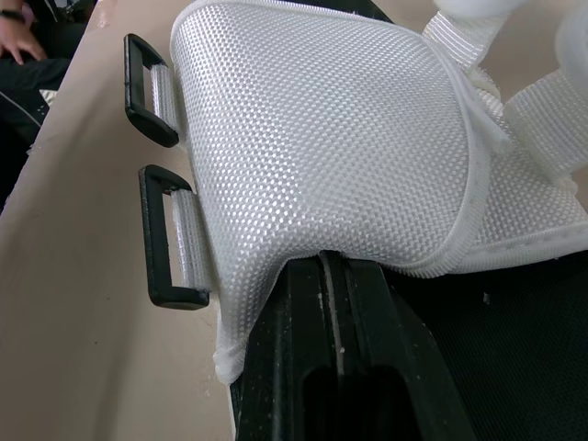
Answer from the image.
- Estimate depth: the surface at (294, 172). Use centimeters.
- 7.5 cm
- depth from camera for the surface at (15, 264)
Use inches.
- 5.6 in
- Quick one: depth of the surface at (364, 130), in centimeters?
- 8.4 cm
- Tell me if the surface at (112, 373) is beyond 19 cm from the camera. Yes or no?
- no
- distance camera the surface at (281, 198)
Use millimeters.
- 72 mm
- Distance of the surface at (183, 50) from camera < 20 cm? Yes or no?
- yes
